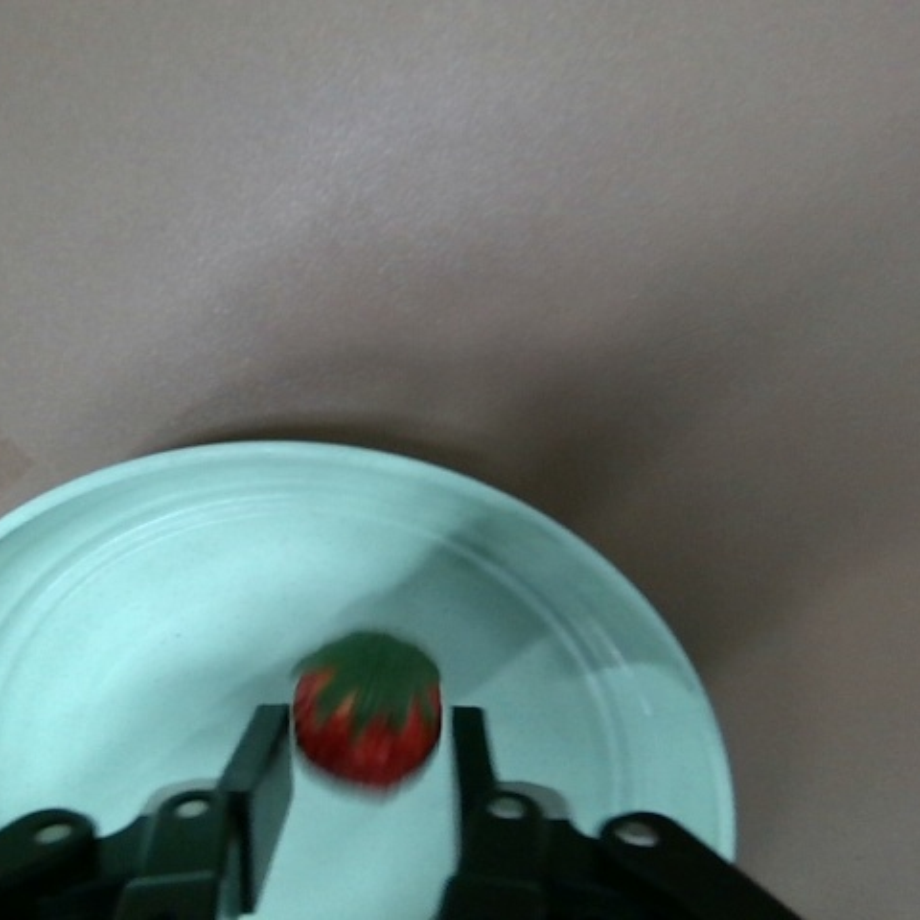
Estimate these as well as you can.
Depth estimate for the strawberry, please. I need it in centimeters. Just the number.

14.4

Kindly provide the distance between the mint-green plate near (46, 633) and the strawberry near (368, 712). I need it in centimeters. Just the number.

8.0

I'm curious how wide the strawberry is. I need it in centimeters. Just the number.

3.0

